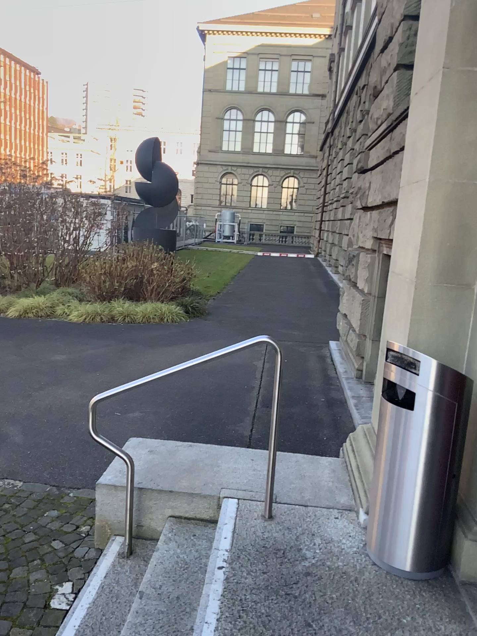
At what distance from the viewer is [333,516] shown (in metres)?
2.84

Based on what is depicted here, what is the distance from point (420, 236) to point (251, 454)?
181 cm

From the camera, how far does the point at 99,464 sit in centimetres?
409

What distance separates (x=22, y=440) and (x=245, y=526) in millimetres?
2554

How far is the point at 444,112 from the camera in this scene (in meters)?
2.51

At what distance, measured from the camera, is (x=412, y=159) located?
8.93 feet

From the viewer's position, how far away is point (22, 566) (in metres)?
2.87

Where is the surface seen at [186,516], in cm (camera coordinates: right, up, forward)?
(-29, -117, 300)

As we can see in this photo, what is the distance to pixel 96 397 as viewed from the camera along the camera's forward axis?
8.78 ft

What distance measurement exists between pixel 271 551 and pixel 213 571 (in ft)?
1.08

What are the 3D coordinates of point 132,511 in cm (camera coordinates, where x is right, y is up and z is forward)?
(-61, -115, 302)

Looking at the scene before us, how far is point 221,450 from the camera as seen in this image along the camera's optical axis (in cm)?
356

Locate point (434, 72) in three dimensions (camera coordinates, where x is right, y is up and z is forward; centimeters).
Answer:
(95, 115, 254)

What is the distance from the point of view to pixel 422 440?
2.25m

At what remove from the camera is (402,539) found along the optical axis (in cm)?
234

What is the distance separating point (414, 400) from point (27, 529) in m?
2.43

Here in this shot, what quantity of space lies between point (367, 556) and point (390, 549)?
17cm

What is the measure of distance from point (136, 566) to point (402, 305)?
6.40ft
